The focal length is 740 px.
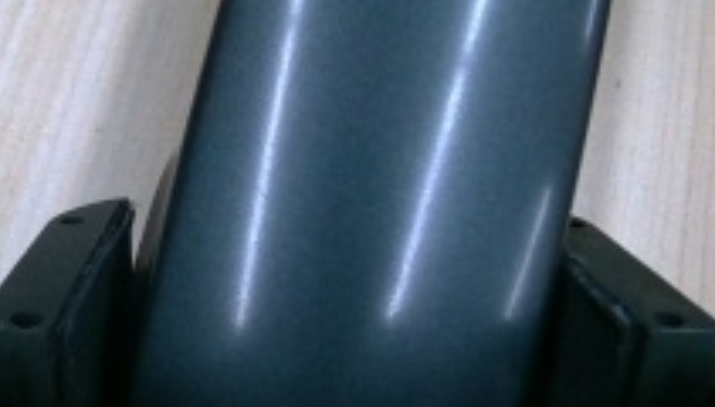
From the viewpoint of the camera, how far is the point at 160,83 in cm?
14.9

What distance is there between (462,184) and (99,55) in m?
0.097

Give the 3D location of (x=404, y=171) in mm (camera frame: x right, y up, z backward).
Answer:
(5, 3, -80)

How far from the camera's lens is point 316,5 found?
82mm

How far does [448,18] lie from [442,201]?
0.020 m

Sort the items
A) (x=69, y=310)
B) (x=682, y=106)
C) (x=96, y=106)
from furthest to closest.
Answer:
(x=682, y=106) > (x=96, y=106) > (x=69, y=310)

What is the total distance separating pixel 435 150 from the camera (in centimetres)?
8.1

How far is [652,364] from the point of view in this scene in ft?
0.244

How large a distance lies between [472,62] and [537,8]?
0.41 inches

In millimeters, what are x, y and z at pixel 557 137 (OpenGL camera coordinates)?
(22, 7, -87)

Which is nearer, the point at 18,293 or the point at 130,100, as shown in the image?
the point at 18,293

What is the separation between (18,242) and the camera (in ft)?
0.435

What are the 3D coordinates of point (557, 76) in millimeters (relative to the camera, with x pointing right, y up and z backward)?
(22, 14, -87)

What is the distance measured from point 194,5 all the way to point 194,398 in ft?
0.343

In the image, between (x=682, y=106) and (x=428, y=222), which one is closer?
(x=428, y=222)

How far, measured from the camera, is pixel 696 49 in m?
0.174

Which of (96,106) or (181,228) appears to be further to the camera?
(96,106)

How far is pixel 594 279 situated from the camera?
0.275 feet

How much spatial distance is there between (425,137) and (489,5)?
17 mm

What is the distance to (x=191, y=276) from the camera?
7.8cm

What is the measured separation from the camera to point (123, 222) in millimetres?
95

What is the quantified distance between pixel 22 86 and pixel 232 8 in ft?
0.262

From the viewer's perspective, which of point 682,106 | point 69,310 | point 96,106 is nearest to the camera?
point 69,310
